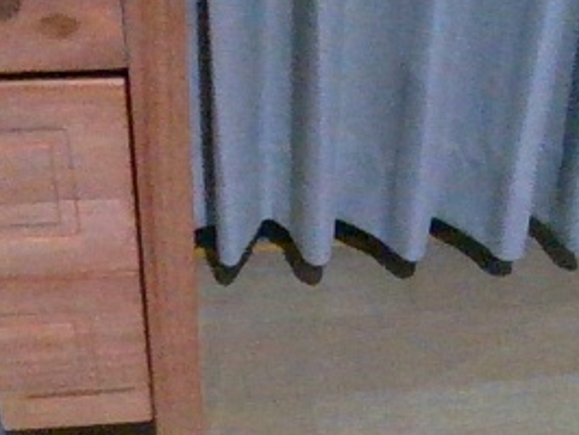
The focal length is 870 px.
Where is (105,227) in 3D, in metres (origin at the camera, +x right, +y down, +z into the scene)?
(-0.128, 0.007, 0.600)

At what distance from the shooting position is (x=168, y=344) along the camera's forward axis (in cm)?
66.2

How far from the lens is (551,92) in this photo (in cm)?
93.5

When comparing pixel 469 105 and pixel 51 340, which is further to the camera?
pixel 469 105

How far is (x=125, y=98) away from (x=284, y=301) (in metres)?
0.553

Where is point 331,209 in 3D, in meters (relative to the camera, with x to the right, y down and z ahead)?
(0.047, -0.008, 0.978)

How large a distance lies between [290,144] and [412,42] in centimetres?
16.8

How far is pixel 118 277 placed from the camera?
625mm

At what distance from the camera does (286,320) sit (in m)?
1.041

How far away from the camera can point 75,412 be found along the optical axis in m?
0.684

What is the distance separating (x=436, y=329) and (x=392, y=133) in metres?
0.243

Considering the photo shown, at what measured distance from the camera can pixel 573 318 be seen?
3.444 feet

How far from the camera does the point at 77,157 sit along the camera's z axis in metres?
0.575

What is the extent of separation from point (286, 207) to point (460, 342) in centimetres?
25.8

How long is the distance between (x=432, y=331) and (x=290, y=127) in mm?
301

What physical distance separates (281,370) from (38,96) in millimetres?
506

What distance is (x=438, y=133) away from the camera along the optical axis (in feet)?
3.152

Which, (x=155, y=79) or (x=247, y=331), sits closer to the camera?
(x=155, y=79)

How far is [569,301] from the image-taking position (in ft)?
3.532

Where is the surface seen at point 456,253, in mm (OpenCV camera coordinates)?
(221, 48, 1157)

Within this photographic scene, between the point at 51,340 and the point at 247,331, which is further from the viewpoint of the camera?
the point at 247,331
